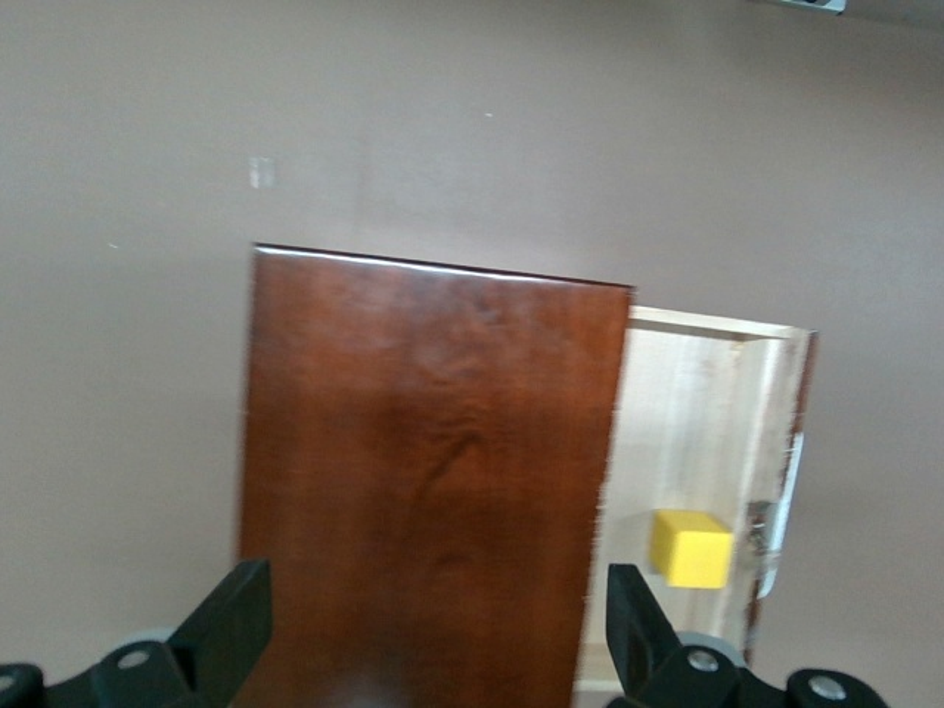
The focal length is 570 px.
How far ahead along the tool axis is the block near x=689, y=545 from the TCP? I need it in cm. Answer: 29.7
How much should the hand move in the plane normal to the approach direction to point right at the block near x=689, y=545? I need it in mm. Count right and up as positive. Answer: (186, -117)
